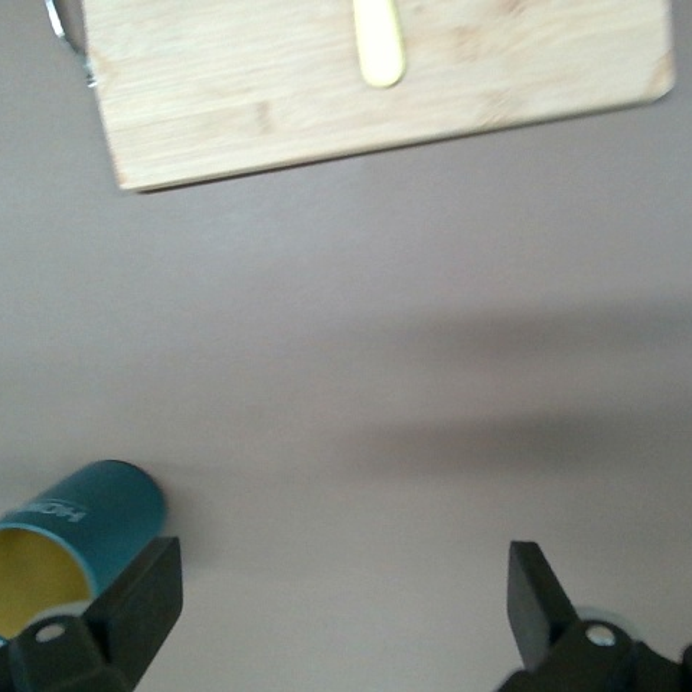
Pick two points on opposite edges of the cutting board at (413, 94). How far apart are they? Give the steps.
True size: about 33.0 cm
Edges: (97, 94), (662, 94)
Apparent size = 662 - 97 = 565 px
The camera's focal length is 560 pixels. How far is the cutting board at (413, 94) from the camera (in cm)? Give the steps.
Depth = focal length * true size / apparent size = 560 * 33.0 / 565 = 32.7 cm
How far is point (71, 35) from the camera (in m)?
0.339
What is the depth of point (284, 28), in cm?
31.7
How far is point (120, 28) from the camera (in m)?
0.321
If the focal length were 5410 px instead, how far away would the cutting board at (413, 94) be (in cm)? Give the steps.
Depth = focal length * true size / apparent size = 5410 * 33.0 / 565 = 316.0 cm
